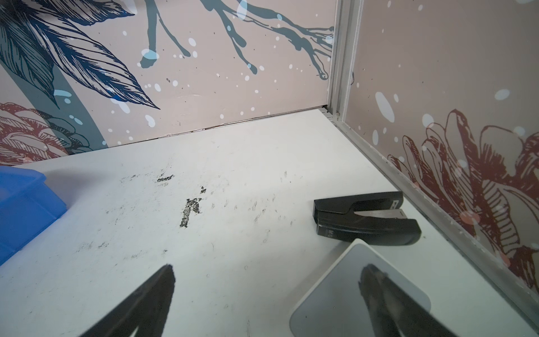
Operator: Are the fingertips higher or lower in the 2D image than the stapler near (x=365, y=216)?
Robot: Lower
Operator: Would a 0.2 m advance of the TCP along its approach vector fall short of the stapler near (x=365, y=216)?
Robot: Nope
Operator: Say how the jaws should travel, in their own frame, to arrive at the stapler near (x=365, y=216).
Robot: 0.102 m to the right; 0.045 m down; 0.094 m forward
